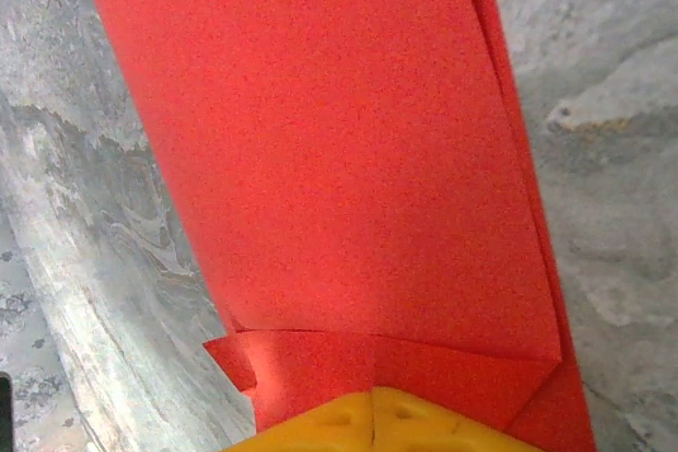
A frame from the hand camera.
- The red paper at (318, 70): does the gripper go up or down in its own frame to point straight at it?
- up
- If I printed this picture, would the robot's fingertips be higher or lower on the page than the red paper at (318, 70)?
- lower
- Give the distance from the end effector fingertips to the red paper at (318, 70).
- 0.063m
